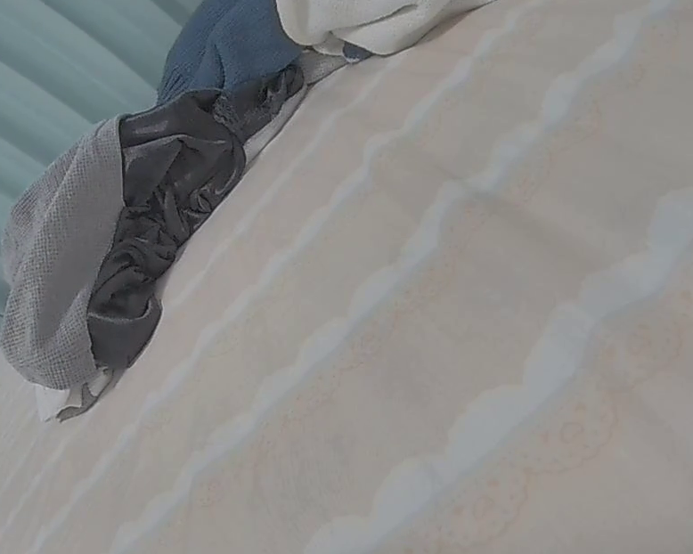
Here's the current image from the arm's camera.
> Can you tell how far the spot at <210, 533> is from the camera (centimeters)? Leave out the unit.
15.6
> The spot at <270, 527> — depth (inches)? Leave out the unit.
5.6
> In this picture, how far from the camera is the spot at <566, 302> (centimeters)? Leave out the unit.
12.9
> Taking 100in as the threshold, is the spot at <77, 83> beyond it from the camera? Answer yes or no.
no
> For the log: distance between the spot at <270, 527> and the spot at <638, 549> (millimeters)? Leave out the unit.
113
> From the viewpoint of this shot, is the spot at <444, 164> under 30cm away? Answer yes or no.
yes
